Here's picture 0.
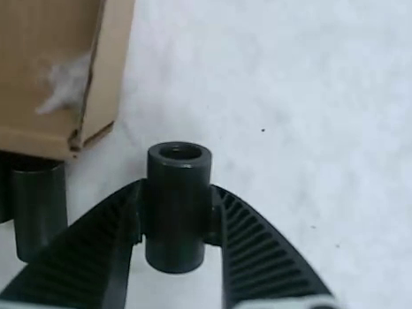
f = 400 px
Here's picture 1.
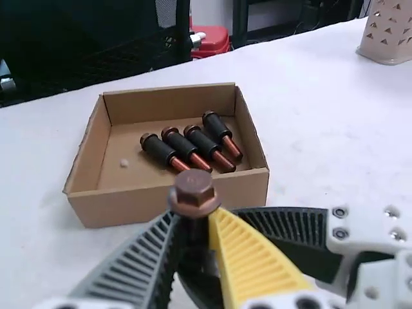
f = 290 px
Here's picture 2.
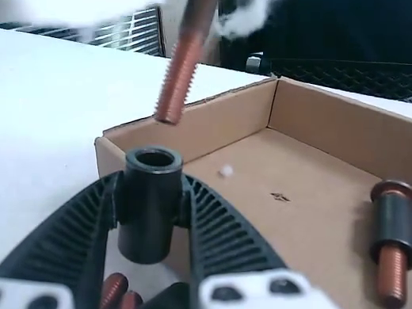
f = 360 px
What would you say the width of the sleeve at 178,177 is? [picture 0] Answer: Close to 2.1 cm.
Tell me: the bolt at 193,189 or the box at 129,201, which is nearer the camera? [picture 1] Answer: The bolt is nearer the lens.
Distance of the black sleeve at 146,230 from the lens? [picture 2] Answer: I'd say 11.6 cm.
